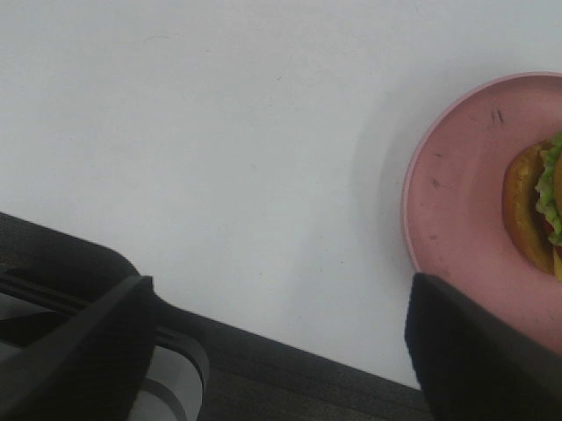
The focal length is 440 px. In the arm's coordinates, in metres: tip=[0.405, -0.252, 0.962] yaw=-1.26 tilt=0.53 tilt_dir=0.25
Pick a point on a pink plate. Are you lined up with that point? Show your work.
Pink plate: at (457, 219)
Going straight down, the gripper lands at: (263, 280)
Error right in the image ≈ 0.135 m
Error up in the image ≈ 0.044 m
Image right, in the arm's axes = (cos(yaw), sin(yaw)) = (cos(-1.26), sin(-1.26)) = (0.306, -0.952)
Image up, in the arm's axes = (-sin(yaw), cos(yaw)) = (0.952, 0.306)
Move = error right * image right + error up * image up = 0.135 * (0.306, -0.952) + 0.044 * (0.952, 0.306) = (0.083, -0.115) m
New position = tip + move = (0.405, -0.252) + (0.083, -0.115) = (0.488, -0.367) m
Distance to move = sqrt(0.083^2 + (-0.115)^2) = 0.142 m
Lined up (within 0.02 m)? 0.142 >= 0.02, so no
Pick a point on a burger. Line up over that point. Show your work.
Burger: at (529, 214)
Going straight down, the gripper lands at: (263, 280)
Error right in the image ≈ 0.180 m
Error up in the image ≈ 0.046 m
Image right, in the arm's axes = (cos(yaw), sin(yaw)) = (cos(-1.26), sin(-1.26)) = (0.306, -0.952)
Image up, in the arm's axes = (-sin(yaw), cos(yaw)) = (0.952, 0.306)
Move = error right * image right + error up * image up = 0.180 * (0.306, -0.952) + 0.046 * (0.952, 0.306) = (0.099, -0.157) m
New position = tip + move = (0.405, -0.252) + (0.099, -0.157) = (0.504, -0.409) m
Distance to move = sqrt(0.099^2 + (-0.157)^2) = 0.186 m
Already lined up (within 0.02 m)? 0.186 >= 0.02, so no
